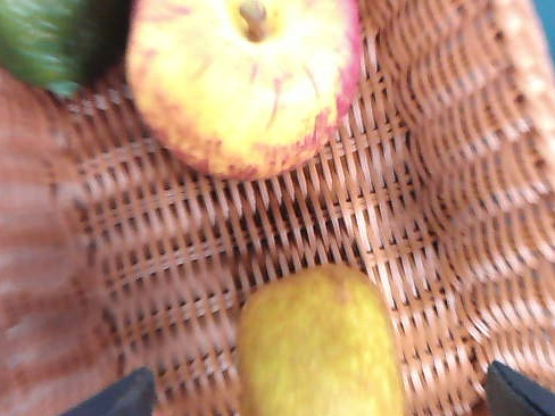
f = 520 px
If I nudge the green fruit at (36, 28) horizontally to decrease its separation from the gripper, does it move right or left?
Right.
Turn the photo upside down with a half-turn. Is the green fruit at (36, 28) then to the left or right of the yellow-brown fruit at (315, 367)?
Right.
